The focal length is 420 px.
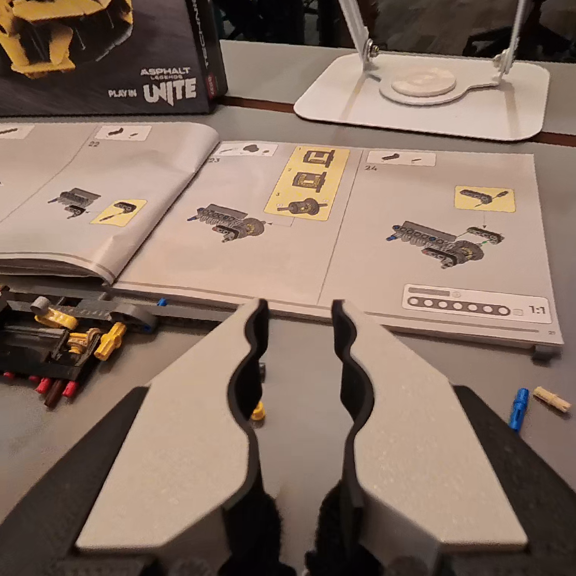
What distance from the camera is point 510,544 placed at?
0.185 feet

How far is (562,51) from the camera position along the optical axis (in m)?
1.918

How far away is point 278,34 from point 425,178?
75.26 inches

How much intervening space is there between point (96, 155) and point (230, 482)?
39.0 cm

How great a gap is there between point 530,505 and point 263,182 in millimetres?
309

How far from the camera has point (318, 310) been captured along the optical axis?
0.243 meters

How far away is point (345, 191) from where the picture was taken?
1.074ft

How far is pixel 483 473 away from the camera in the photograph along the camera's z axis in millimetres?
68

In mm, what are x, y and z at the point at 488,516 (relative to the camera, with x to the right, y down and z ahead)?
(32, 37, 61)

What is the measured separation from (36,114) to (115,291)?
319mm

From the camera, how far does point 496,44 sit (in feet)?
6.599

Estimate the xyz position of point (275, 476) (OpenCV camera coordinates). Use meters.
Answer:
(-0.006, 0.085, 0.177)

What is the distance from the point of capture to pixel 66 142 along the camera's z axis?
0.419 metres

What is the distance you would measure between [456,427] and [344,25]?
2226mm

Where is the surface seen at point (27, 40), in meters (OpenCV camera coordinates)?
(-0.241, -0.224, 0.437)

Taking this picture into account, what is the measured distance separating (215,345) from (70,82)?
45.3 centimetres

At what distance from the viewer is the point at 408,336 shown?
22.7 centimetres

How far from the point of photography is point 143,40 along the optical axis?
419mm
